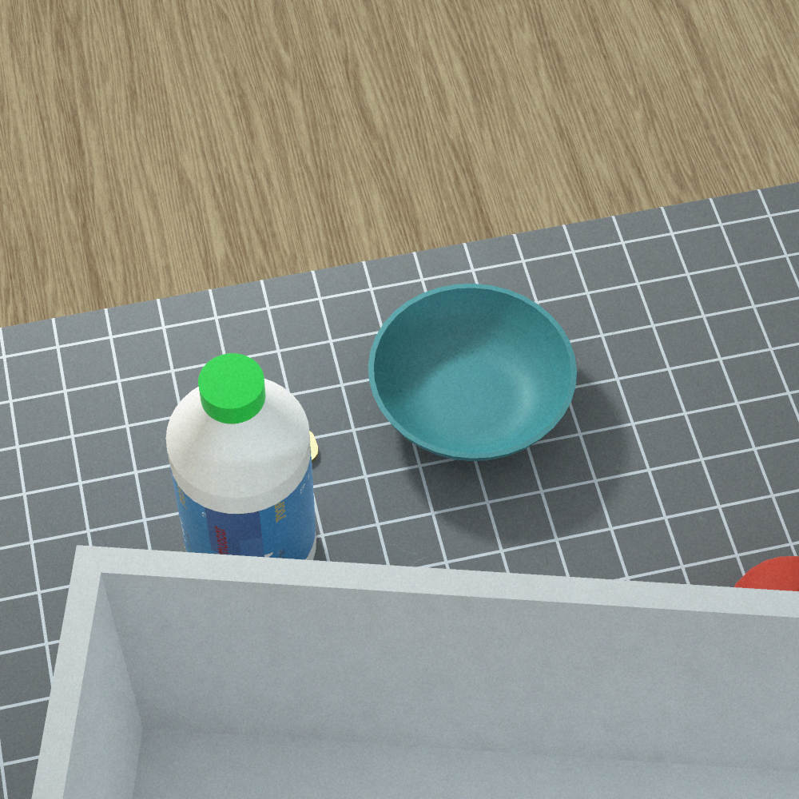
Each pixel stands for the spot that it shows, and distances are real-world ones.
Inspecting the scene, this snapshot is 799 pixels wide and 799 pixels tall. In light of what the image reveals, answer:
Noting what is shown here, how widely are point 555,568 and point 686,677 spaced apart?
0.157 metres

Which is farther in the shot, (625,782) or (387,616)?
(625,782)

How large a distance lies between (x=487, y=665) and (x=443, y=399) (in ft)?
0.741

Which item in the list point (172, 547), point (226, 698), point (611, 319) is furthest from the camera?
point (611, 319)

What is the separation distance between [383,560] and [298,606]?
0.604 feet

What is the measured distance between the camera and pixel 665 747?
0.926 meters

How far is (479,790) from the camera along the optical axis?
3.065ft

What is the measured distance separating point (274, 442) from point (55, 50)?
60.27 inches

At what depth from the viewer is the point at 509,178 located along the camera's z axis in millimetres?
2219

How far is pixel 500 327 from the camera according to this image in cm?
106.6

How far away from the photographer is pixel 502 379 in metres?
1.060

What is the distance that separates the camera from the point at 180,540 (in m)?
1.009

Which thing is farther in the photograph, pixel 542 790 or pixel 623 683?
pixel 542 790

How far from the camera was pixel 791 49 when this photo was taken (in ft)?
7.637

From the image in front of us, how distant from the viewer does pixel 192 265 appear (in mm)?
2150

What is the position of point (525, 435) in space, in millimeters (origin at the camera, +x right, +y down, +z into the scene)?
(67, 19, 1030)

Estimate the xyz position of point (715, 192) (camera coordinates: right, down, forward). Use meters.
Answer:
(0.362, -0.236, 2.210)

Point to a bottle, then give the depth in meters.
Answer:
[242, 465], 0.892 meters
